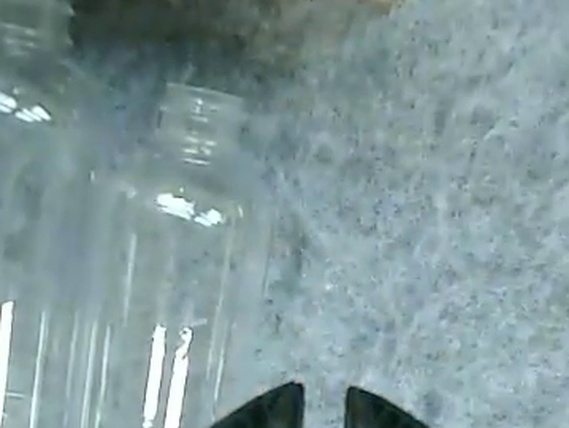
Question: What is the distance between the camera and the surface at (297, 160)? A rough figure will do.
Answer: 19 cm

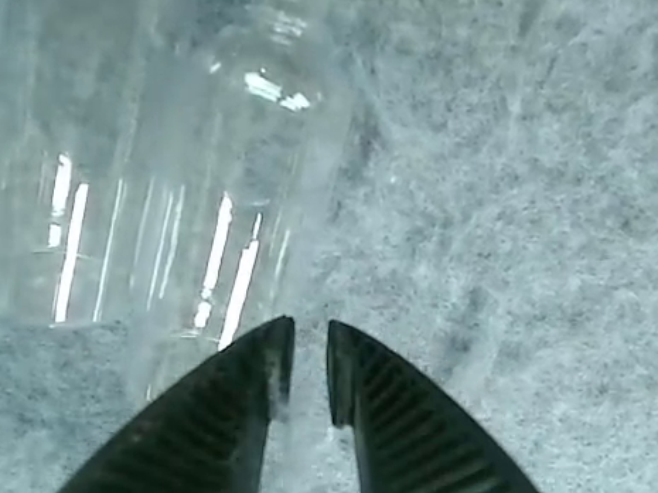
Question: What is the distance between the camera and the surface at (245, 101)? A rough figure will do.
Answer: 17 cm

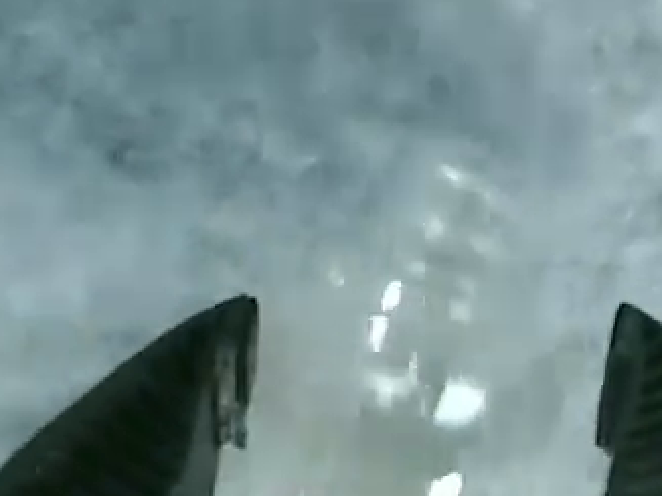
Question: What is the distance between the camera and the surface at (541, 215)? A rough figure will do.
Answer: 13 cm

